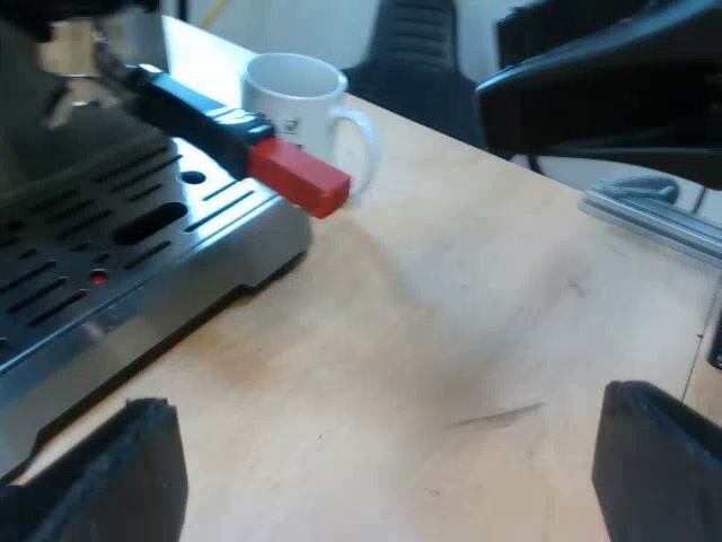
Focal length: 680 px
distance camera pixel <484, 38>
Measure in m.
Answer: 1.287 m.
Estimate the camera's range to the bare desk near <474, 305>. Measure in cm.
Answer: 50.6 cm.
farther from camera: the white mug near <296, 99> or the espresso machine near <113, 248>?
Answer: The white mug.
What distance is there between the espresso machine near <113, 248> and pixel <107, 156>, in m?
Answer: 0.101 m.
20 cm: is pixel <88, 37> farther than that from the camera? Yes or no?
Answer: Yes.
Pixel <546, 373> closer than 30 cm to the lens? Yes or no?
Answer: No.
